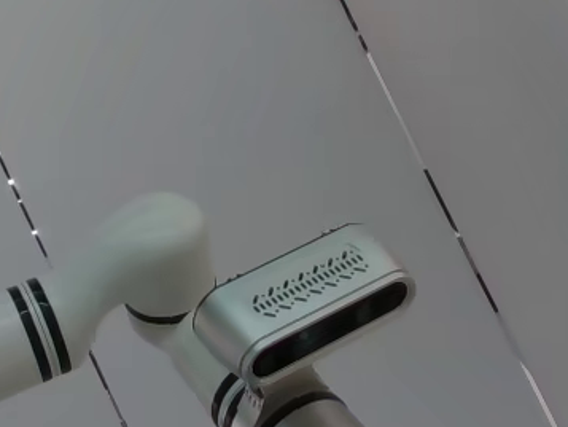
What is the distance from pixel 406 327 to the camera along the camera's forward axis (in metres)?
1.043

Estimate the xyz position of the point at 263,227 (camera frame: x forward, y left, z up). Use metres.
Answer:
(1.020, 0.022, -0.014)

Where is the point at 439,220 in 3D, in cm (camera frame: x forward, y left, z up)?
(107.4, -17.0, -0.8)

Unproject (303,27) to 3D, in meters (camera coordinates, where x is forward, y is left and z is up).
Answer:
(1.069, -0.021, 0.205)

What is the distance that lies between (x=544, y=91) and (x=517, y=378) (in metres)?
0.340

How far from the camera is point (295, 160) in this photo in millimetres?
1042

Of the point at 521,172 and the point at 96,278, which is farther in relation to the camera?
the point at 521,172

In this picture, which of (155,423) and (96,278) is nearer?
(96,278)

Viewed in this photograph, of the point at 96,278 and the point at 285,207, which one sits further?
the point at 285,207

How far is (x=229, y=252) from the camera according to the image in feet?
3.295

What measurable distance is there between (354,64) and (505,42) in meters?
0.219

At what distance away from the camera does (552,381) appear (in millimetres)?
1027

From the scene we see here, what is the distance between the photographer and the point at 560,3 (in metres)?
0.821

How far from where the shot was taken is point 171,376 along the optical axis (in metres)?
0.966

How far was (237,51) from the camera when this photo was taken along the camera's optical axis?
1.043 meters

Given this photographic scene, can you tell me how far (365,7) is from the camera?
3.509 ft

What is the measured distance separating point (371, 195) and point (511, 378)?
24.5 centimetres

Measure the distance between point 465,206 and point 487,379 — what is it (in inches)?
7.35

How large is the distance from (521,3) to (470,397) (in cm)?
41.9

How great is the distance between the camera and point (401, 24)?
40.27 inches

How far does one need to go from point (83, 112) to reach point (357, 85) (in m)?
0.305
